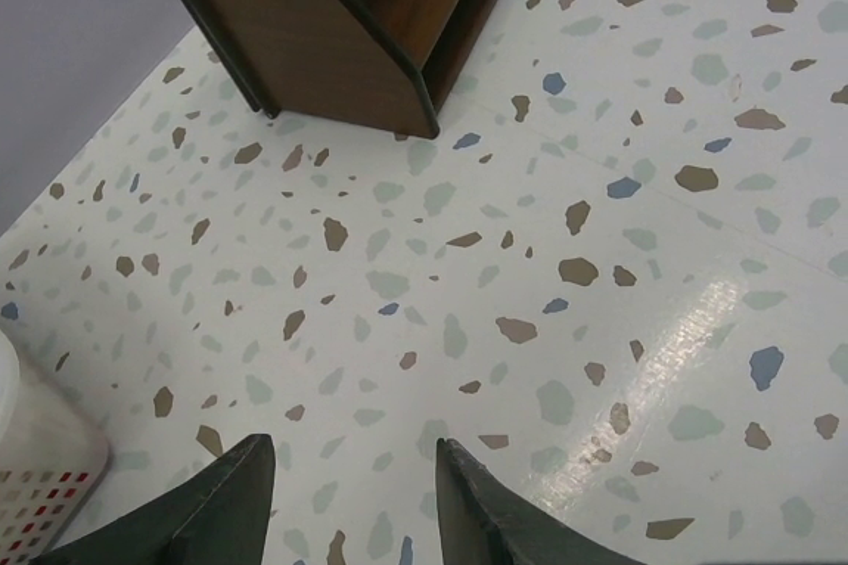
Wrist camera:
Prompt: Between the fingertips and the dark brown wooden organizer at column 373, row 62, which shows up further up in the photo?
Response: the dark brown wooden organizer at column 373, row 62

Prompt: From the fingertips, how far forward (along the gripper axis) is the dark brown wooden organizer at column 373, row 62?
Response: approx. 228 millimeters

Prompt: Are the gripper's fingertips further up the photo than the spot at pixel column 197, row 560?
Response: yes

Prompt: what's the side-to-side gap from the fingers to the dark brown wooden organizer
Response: right: 4 millimeters

